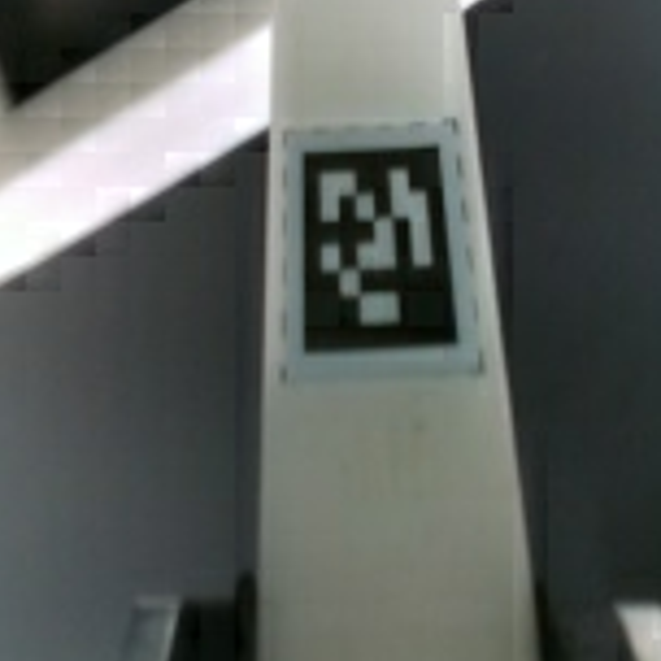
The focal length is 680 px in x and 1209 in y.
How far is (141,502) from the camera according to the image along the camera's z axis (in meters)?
0.35

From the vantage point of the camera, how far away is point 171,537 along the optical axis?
0.36 meters

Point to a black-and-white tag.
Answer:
(384, 258)

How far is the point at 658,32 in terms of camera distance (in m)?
0.27

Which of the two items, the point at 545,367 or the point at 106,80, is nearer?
the point at 106,80

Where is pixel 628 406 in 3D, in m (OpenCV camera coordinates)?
(0.153, 0.022, 0.352)

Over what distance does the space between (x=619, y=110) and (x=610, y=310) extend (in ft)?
0.21

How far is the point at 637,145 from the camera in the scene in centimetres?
29.0

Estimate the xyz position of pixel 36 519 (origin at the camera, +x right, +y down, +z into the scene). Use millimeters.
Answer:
(-147, 53, 350)

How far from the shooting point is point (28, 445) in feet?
1.08

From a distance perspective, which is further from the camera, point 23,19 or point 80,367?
point 80,367

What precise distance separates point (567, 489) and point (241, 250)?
0.20m

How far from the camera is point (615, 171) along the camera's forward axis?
294 mm

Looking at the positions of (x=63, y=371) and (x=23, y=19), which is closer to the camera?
(x=23, y=19)

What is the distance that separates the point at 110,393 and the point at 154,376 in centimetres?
2.1

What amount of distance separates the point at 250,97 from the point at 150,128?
0.04 meters

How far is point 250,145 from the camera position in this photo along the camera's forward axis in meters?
0.28

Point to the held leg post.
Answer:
(384,371)

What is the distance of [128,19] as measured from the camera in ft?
0.83
